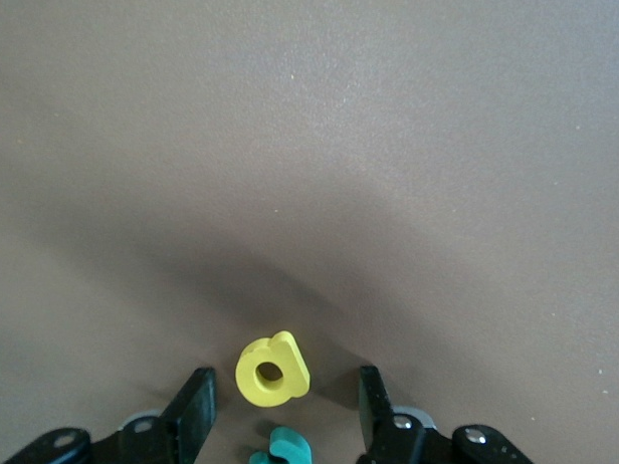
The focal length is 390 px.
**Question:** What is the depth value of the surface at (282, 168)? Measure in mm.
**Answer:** approx. 139 millimeters

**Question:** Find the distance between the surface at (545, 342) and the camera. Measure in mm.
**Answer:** approx. 151 millimeters

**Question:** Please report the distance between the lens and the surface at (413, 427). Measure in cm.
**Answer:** approx. 11.0 centimeters

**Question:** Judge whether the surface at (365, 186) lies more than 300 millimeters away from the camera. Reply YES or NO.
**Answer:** NO

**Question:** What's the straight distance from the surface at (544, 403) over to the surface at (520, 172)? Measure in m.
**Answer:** approx. 0.094 meters

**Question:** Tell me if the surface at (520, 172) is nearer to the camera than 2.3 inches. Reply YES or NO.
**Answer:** NO

